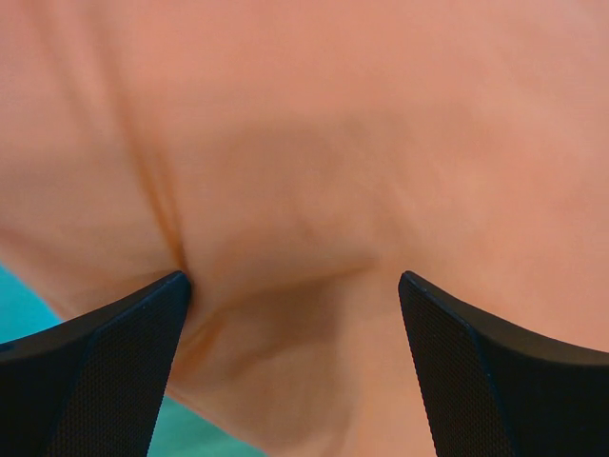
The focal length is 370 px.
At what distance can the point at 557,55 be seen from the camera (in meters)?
0.181

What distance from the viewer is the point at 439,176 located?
0.175m

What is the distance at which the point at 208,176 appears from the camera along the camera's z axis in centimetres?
14.8

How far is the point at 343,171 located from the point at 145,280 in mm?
94

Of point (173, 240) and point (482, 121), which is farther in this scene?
point (482, 121)

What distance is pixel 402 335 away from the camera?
18.6 cm

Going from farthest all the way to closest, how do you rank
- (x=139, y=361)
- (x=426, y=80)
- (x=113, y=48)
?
(x=426, y=80), (x=113, y=48), (x=139, y=361)

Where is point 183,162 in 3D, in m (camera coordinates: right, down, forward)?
(-0.048, -0.027, 0.145)

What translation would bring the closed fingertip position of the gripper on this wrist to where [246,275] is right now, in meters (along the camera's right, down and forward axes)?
(-0.019, -0.001, 0.008)

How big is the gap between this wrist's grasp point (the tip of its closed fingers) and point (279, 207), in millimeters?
31

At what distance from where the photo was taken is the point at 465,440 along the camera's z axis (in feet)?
0.289

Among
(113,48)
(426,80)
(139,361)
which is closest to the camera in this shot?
(139,361)

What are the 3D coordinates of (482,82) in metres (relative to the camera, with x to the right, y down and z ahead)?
(0.082, -0.071, 0.173)

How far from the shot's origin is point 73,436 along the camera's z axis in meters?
0.078

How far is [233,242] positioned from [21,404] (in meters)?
0.097

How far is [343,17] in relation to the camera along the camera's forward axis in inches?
5.94

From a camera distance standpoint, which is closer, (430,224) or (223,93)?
(223,93)

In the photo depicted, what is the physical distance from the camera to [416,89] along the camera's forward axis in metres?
0.165

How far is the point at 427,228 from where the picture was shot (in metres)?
0.179

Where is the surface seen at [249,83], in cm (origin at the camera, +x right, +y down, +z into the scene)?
(-2.3, -5.9, 14.6)

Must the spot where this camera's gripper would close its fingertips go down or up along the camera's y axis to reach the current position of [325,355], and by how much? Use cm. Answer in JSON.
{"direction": "down", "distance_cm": 3.9}

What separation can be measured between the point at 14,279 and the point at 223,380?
3.50 inches

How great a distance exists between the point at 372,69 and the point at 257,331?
0.123 m

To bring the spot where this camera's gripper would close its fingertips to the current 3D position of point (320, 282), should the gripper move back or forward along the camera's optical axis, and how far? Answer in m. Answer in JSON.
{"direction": "forward", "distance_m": 0.019}

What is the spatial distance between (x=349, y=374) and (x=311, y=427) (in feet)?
0.103

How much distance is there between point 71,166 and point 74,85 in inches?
1.12

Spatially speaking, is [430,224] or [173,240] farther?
[430,224]
